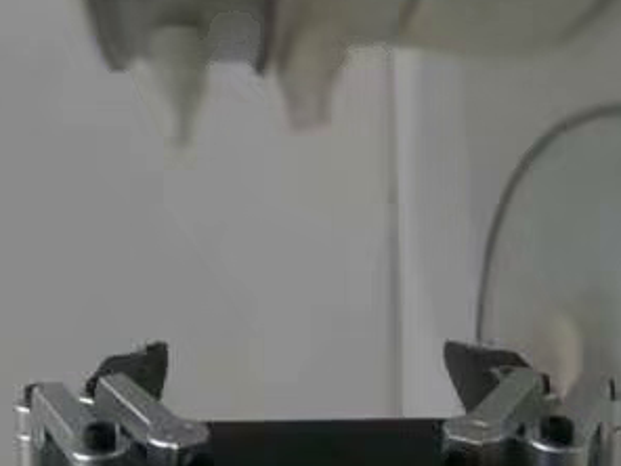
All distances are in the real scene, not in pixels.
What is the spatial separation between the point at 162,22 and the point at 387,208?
405mm

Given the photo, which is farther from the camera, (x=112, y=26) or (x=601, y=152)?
(x=601, y=152)

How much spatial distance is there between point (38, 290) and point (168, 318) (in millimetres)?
117

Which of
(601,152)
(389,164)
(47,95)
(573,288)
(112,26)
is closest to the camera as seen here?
(112,26)

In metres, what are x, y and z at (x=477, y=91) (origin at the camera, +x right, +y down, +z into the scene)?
(0.107, -0.091, 0.445)

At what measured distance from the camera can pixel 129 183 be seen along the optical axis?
608mm

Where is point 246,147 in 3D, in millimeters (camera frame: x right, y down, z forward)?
(-59, -78, 623)

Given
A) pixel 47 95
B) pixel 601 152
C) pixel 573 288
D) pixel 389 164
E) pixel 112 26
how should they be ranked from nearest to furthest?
pixel 112 26 → pixel 601 152 → pixel 573 288 → pixel 47 95 → pixel 389 164

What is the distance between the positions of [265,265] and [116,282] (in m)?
0.13

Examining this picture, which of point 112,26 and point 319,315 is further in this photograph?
point 319,315

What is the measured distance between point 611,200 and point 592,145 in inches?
1.10

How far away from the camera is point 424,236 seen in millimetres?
556

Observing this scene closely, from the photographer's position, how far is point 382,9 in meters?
0.28

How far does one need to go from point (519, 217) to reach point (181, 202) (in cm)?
32.3

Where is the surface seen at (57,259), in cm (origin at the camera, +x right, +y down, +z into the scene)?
(-22.5, 2.3, 60.2)

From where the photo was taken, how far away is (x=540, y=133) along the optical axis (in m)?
0.36

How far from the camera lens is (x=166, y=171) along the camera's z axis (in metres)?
0.61

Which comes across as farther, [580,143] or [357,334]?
[357,334]

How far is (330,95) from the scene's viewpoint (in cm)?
30.3

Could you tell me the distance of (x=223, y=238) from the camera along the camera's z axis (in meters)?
0.62

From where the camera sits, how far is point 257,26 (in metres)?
0.28

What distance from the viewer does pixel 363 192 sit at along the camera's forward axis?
0.64 metres

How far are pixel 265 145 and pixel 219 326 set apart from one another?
169mm
